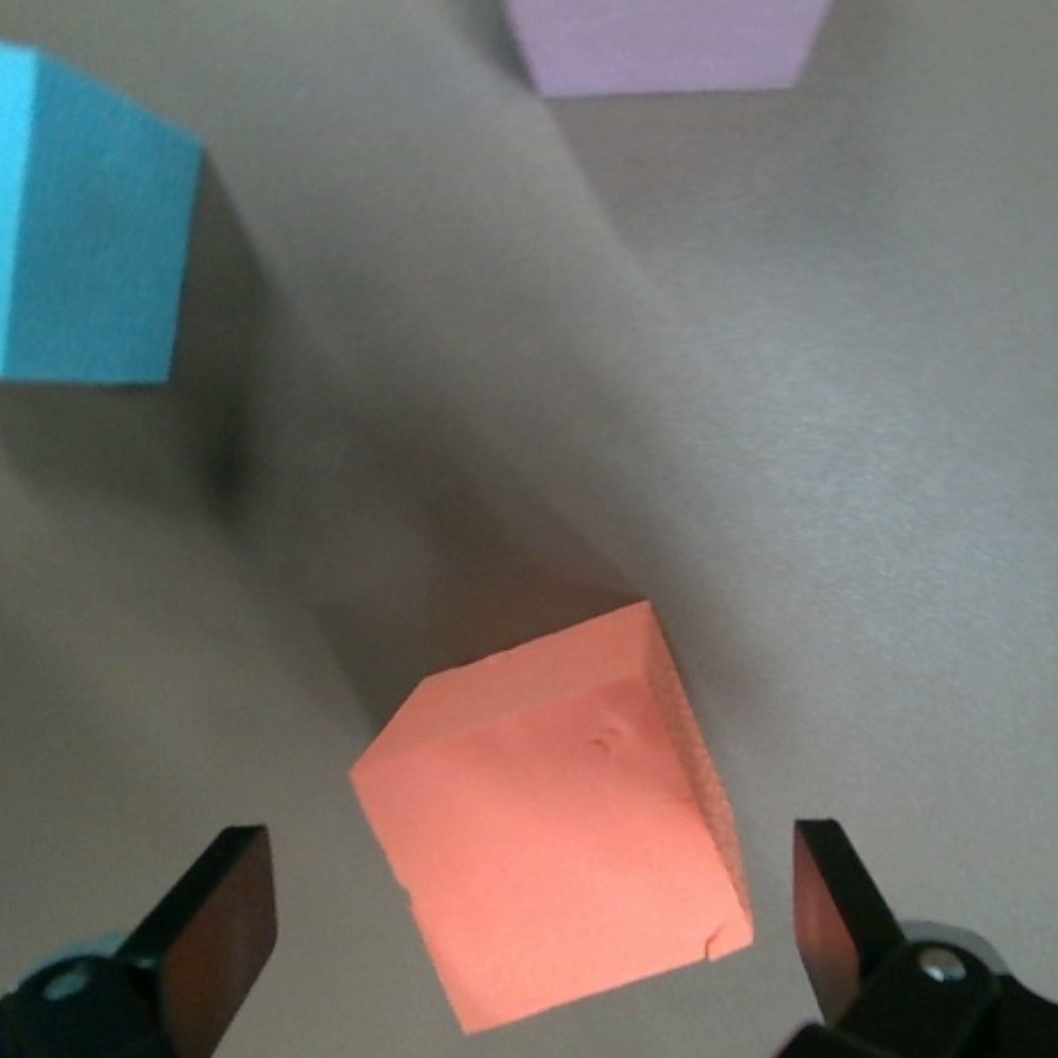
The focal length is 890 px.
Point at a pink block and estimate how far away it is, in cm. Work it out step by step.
Position in the image: (605, 26)
Opposite edges: (516, 27), (818, 27)
Size in pixels = 818 - 516 = 302 px
Physical size ≈ 5.9 cm
Depth = focal length * physical size / size in pixels = 890 * 5.9 / 302 = 17.4 cm
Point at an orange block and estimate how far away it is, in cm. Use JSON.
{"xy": [539, 793], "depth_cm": 16.6}
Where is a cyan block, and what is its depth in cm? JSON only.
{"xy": [26, 198], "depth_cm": 15.9}
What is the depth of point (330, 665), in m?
0.228
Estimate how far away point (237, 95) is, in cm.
21.1
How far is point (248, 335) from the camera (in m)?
0.218
